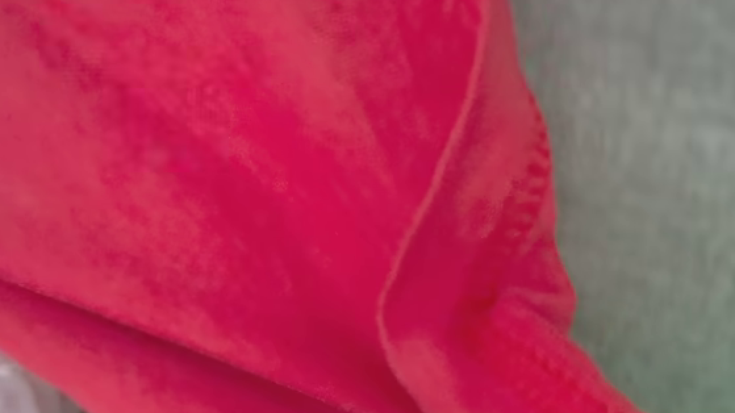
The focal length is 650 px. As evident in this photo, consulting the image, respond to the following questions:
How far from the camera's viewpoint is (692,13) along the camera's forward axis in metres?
0.08

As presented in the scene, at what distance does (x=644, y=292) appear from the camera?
8.2 centimetres

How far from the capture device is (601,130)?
0.276ft

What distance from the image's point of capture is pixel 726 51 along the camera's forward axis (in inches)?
2.99

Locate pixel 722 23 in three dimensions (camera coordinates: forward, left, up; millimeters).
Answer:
(76, -43, 23)

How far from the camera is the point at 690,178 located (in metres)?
0.08

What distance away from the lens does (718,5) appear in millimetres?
76

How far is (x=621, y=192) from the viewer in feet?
0.27

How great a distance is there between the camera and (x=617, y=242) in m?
0.08

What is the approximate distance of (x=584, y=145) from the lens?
0.280ft
